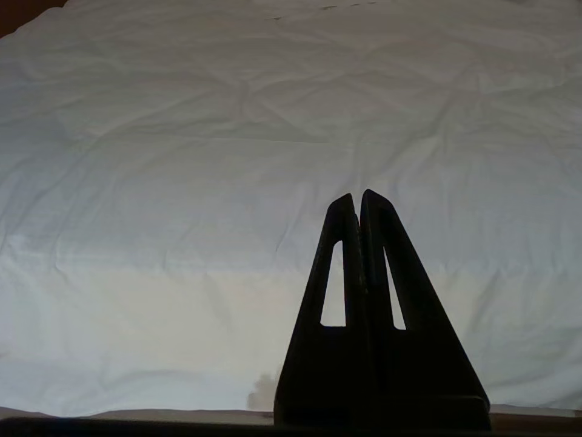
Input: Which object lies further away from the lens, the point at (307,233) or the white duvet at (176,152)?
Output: the white duvet at (176,152)
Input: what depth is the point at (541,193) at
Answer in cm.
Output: approximately 34.8 centimetres
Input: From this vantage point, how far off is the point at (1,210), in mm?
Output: approximately 413 millimetres
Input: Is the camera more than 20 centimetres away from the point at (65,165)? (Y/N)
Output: Y
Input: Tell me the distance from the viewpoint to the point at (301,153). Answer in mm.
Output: approximately 415 millimetres
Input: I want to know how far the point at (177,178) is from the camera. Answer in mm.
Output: approximately 408 millimetres
